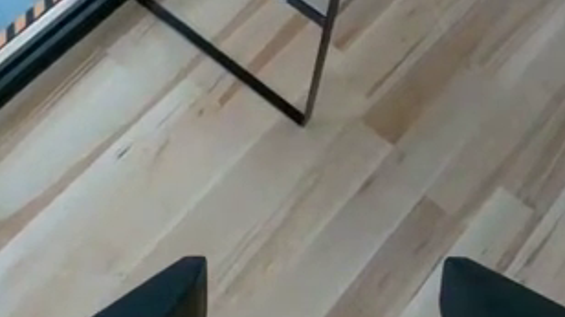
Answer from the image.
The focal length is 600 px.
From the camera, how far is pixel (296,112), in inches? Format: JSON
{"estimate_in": 20.3}
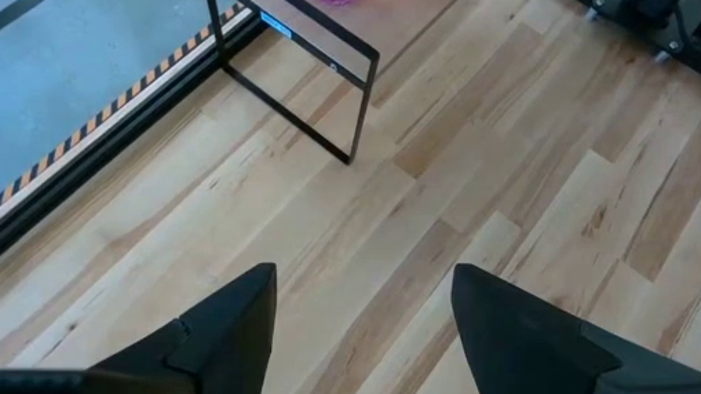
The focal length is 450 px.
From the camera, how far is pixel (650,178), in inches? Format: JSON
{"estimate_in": 21.4}
